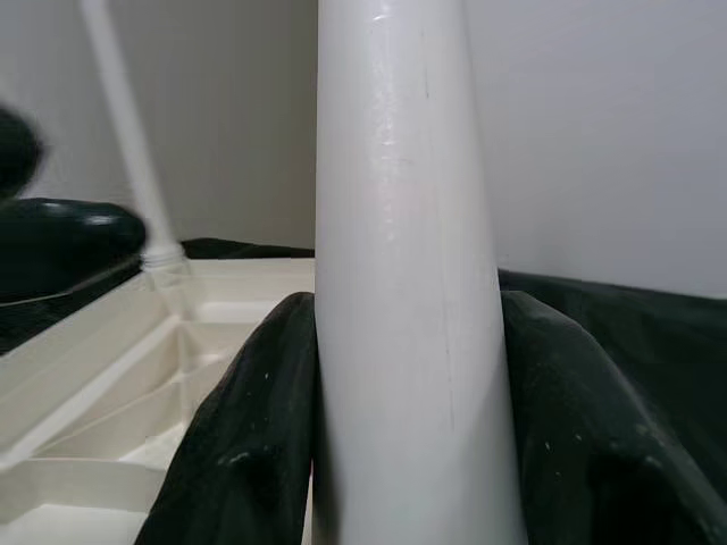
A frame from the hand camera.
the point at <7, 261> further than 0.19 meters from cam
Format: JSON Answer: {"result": false}
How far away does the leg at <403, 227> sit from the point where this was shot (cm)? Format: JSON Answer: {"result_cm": 7.3}
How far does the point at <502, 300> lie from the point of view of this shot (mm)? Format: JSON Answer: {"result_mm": 77}
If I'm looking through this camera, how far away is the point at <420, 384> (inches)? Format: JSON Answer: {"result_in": 2.6}
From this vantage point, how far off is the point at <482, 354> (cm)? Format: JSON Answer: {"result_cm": 7.0}
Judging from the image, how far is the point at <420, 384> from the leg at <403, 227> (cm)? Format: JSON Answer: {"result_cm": 2.4}
